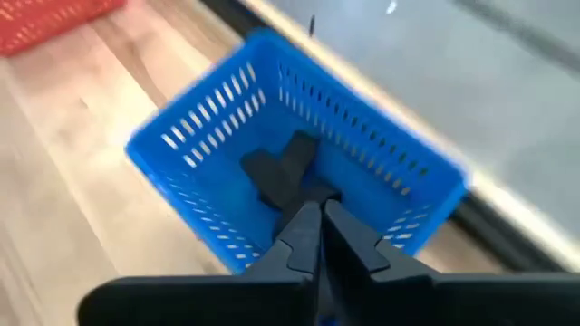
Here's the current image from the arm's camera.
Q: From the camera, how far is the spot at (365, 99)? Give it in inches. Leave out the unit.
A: 6.4
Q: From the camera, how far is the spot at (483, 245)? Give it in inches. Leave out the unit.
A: 7.1
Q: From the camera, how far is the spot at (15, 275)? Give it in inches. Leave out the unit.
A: 7.7
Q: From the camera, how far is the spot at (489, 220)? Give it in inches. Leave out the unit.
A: 7.0
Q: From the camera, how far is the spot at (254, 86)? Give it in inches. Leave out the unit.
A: 8.0
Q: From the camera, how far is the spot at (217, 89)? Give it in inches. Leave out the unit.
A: 7.2
